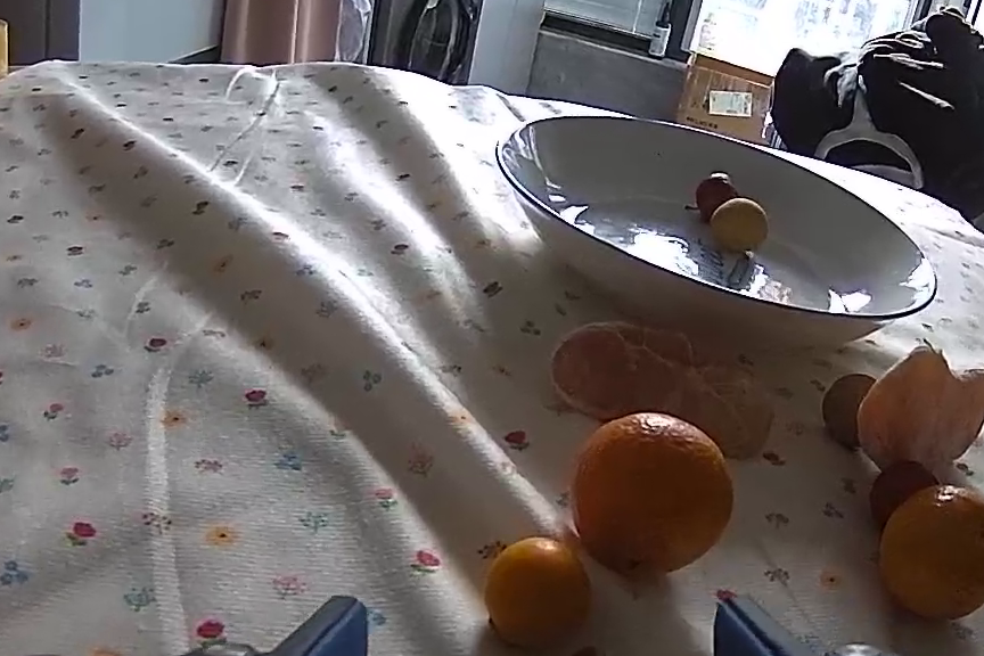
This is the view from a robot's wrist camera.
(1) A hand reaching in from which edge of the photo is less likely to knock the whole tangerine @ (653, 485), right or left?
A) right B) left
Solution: B) left
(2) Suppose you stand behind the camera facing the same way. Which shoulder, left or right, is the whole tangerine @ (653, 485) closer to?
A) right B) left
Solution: A) right
